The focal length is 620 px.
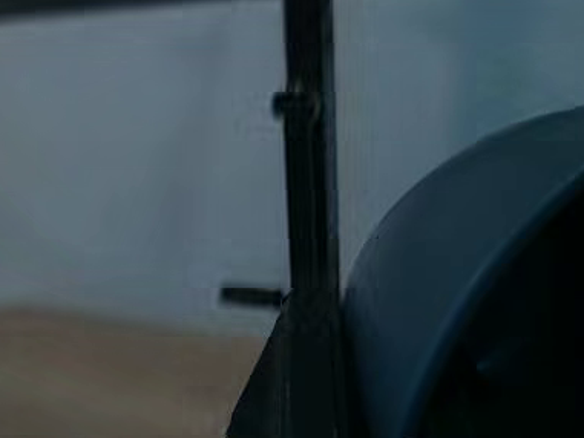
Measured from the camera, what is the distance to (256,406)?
0.238 feet

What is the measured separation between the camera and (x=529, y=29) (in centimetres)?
83.1

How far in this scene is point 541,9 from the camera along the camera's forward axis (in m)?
0.82

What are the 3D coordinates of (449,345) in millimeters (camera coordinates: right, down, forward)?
(16, 13, 65)

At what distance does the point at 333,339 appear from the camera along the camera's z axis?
0.261 feet

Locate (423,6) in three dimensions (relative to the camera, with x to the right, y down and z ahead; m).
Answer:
(0.182, -0.295, 0.857)

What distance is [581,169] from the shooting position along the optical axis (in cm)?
6.3

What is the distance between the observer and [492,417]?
70mm

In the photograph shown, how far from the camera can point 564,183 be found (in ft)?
0.21

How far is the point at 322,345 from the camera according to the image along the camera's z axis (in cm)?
7.8

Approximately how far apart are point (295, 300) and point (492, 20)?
33.34 inches

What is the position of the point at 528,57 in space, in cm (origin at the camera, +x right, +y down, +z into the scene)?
(31.9, -21.9, 83.9)

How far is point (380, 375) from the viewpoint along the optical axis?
0.234 ft
